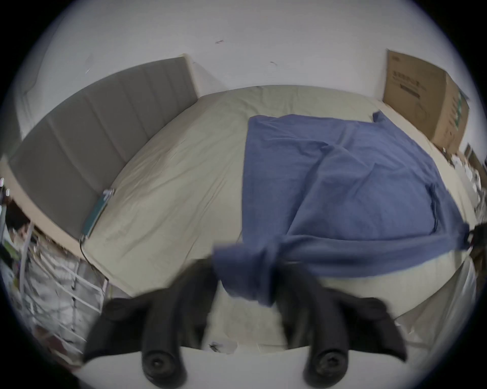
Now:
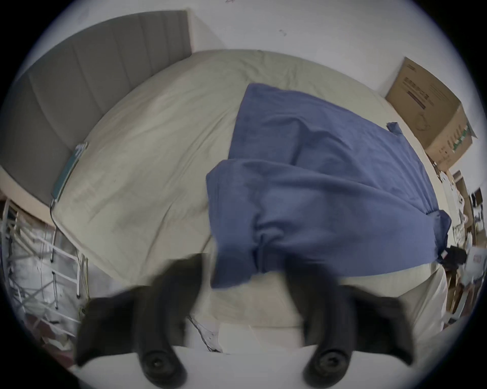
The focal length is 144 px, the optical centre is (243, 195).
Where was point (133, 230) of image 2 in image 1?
[161, 265]
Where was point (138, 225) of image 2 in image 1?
[166, 261]
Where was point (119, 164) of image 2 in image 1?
[147, 211]
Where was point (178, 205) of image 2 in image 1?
[198, 244]
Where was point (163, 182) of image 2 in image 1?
[185, 226]
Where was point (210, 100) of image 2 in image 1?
[219, 149]
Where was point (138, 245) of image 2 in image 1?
[166, 276]
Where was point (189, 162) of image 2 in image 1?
[205, 208]
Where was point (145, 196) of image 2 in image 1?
[171, 238]
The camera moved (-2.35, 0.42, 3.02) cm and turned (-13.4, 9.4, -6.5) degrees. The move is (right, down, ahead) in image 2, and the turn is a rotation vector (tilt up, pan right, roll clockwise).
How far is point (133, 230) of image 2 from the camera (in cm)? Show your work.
Same point in image 1: (161, 265)
Lens distortion: too large to triangulate
Estimated depth ≈ 13.1 cm
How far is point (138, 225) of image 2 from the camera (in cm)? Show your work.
Same point in image 1: (166, 261)
Lens distortion: too large to triangulate
Estimated depth ≈ 13.4 cm
